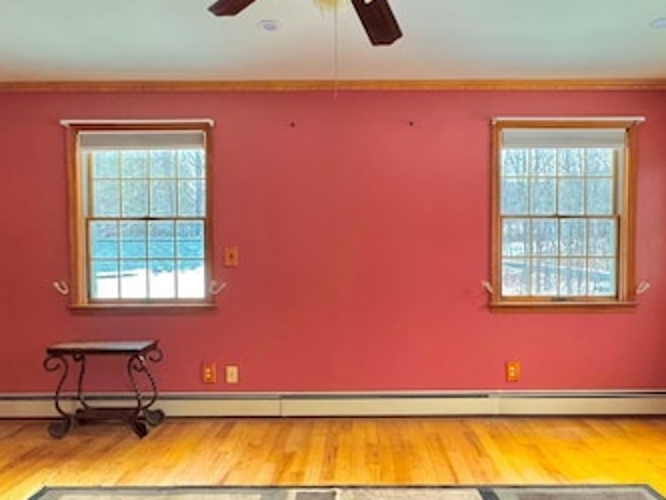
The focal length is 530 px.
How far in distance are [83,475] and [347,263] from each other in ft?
7.02

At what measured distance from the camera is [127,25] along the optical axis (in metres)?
3.07

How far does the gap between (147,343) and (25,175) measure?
1.57 meters

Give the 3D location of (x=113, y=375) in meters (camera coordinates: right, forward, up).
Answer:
(-1.63, 4.05, -0.95)

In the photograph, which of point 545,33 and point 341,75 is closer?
point 545,33

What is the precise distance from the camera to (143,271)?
13.6 ft

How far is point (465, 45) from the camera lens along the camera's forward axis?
3.28 m

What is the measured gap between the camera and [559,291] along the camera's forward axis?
395 cm

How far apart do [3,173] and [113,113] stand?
3.04 feet

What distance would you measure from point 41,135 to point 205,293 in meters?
1.67

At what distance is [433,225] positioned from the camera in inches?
156

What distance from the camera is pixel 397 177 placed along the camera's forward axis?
399 centimetres

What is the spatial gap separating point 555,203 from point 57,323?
385 centimetres

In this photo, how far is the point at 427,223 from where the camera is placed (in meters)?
3.97

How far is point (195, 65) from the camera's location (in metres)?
3.71

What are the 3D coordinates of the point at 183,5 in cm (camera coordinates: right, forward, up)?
(-75, 281, 123)

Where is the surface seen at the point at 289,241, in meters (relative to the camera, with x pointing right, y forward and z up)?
(-0.32, 4.02, 0.06)

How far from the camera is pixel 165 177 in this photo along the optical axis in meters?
4.14

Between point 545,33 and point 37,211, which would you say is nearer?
point 545,33

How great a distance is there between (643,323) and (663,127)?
1.46 meters
